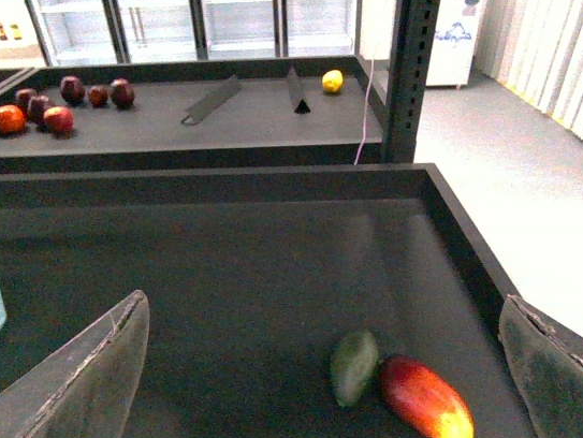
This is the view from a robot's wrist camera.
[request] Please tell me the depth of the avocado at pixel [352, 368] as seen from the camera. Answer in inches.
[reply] around 19.8 inches
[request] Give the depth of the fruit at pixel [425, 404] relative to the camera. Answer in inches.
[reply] around 18.2 inches
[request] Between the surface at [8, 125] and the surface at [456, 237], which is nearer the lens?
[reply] the surface at [456, 237]
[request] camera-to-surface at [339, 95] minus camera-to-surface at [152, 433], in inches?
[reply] around 36.8 inches
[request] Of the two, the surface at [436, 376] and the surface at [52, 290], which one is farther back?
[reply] the surface at [52, 290]
